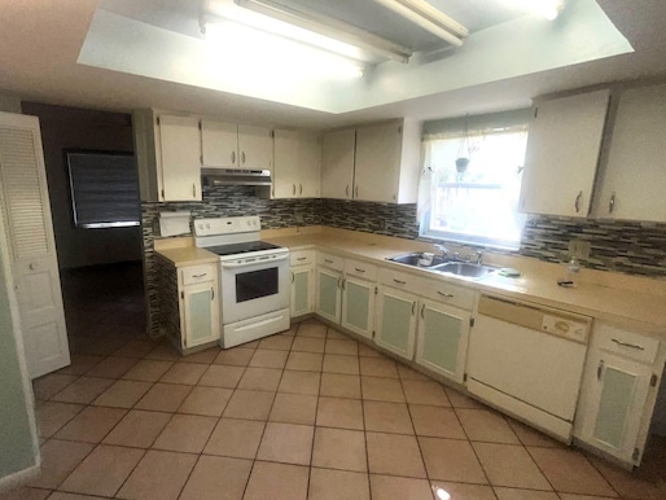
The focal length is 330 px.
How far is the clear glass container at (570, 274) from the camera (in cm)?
229.9
